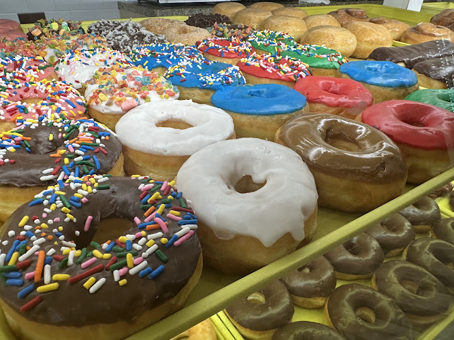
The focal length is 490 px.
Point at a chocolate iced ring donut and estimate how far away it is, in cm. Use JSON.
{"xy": [412, 290], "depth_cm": 42.9}
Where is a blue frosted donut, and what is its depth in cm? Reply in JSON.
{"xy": [379, 73], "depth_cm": 60.0}
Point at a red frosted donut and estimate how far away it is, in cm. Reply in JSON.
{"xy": [335, 95], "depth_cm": 52.7}
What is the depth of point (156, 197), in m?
0.337
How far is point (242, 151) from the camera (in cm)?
38.5
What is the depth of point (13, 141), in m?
0.385
